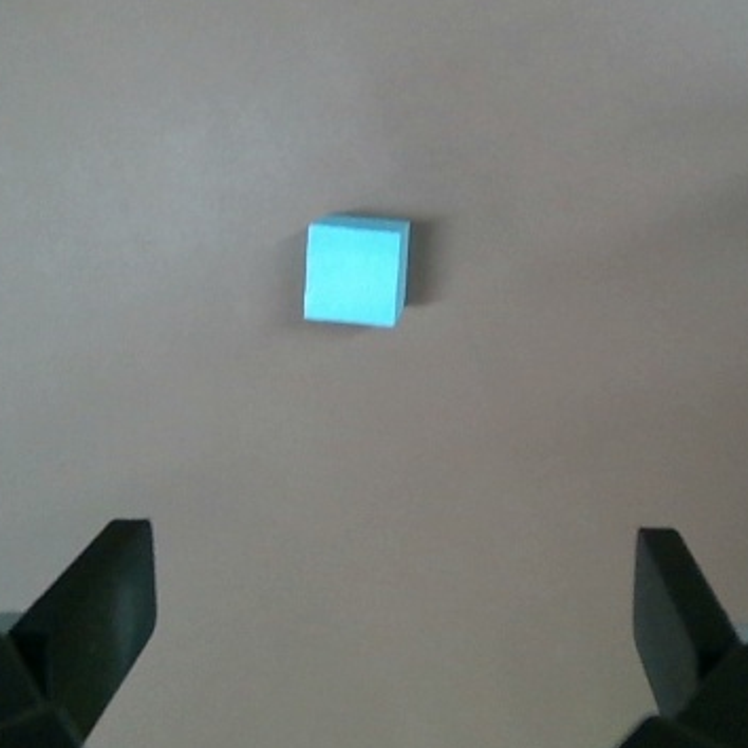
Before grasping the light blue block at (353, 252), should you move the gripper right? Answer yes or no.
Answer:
No
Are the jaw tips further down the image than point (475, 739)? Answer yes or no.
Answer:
No
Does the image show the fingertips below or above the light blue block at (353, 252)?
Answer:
Below
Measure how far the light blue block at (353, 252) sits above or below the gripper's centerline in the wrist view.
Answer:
1.4 inches up
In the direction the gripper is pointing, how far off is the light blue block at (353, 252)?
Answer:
14.1 inches
